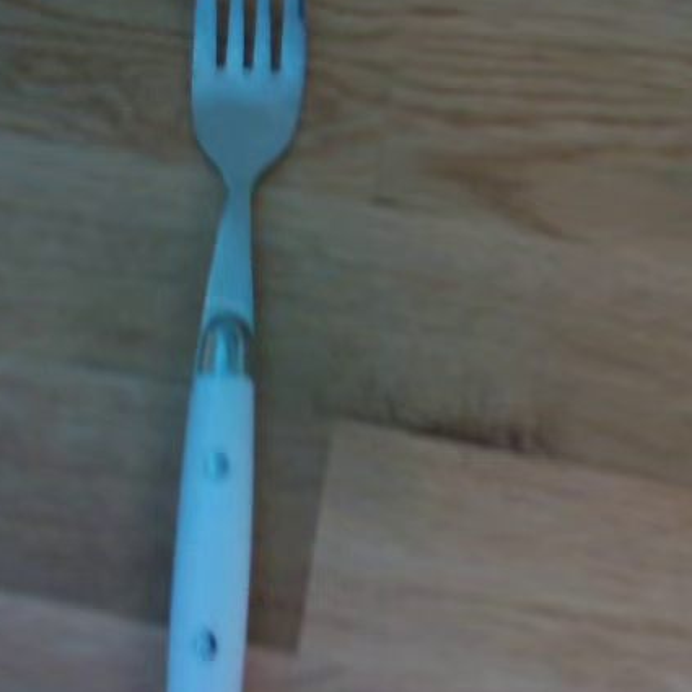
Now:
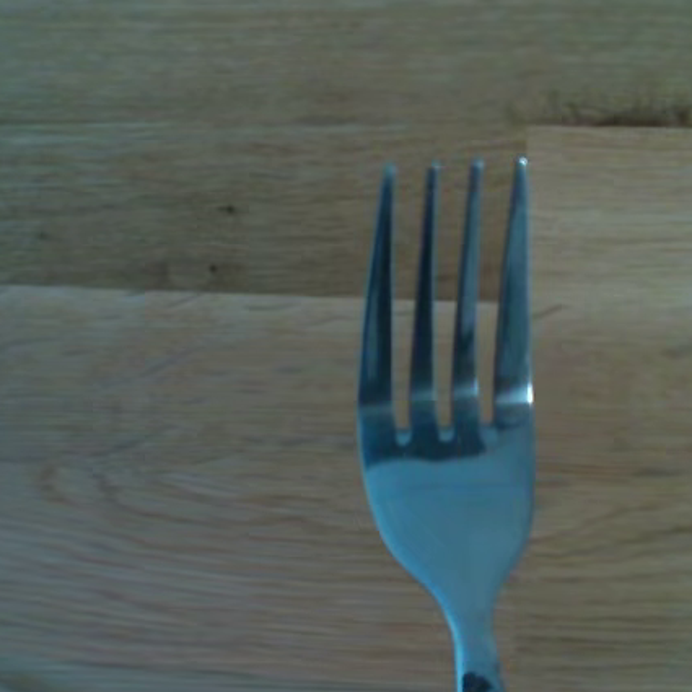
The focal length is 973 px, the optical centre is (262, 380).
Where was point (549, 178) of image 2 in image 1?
[349, 487]
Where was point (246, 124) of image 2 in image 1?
[8, 356]
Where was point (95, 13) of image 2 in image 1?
out of view
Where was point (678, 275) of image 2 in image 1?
[477, 638]
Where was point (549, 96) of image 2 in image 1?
[367, 386]
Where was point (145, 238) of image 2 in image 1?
out of view
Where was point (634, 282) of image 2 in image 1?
[425, 637]
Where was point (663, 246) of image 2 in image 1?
[466, 597]
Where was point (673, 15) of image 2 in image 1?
[526, 310]
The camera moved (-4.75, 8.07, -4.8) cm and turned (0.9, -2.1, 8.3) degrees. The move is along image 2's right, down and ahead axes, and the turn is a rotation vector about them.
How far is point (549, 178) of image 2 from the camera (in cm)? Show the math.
Match in image 1: (349, 487)
Lens distortion: small
Without the rotation = (349, 487) rotated by (-0.9, 2.1, -8.3) degrees = (401, 487)
Shift in y = 487 - 178 = 309 px
Pixels from centre = 487 - 380 = 107 px
Depth = (focal length * move down - pixels from centre * move ahead) / shift = (973 * 8.07 - 107 * (-4.8)) / 309 = (7852.11 - (-513.6)) / 309 = 8365.71 / 309 = 27.1 cm
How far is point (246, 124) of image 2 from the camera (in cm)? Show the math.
Match in image 1: (8, 356)
Lens distortion: small
Without the rotation = (8, 356) rotated by (-0.9, 2.1, -8.3) degrees = (46, 405)
Shift in y = 405 - 124 = 281 px
Pixels from centre = 405 - 380 = 25 px
Depth = (focal length * move down - pixels from centre * move ahead) / shift = (973 * 8.07 - 25 * (-4.8)) / 281 = (7852.11 - (-120)) / 281 = 7972.11 / 281 = 28.4 cm
